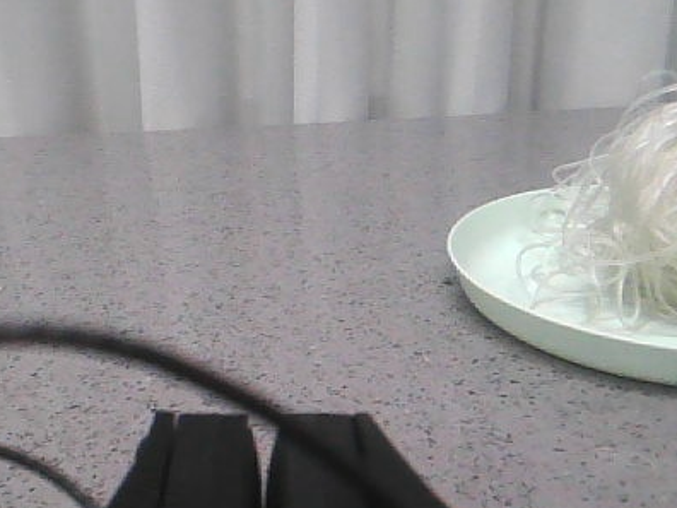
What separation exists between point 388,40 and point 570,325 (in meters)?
0.458

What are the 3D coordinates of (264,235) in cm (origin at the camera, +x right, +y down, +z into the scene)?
(-4.0, -1.0, 45.1)

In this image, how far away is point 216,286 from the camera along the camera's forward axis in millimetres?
389

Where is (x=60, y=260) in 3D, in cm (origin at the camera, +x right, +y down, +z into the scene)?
(-14.2, 0.3, 42.1)

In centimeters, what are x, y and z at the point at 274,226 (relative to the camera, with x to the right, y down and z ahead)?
(-3.5, -1.5, 46.2)

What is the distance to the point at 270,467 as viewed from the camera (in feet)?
0.357

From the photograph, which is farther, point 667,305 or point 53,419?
point 667,305

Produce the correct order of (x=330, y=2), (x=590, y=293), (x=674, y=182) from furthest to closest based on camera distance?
(x=330, y=2), (x=590, y=293), (x=674, y=182)

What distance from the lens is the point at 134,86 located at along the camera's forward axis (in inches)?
27.60

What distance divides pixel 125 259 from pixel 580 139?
0.358m

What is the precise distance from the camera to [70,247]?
1.439 ft

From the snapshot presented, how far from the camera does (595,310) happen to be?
357 mm

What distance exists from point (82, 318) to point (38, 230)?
0.130 metres

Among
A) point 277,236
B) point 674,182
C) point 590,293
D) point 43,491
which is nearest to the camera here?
point 43,491

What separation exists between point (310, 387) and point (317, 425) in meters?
0.187

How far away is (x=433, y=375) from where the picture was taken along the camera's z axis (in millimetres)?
311

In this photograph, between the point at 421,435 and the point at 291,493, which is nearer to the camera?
the point at 291,493

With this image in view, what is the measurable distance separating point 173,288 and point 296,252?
0.070 metres

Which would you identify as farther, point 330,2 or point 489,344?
point 330,2

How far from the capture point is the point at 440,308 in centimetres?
36.4

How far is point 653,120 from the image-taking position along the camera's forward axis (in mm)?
345

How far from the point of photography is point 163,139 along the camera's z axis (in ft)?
2.147

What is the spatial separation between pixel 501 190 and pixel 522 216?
3.37 inches
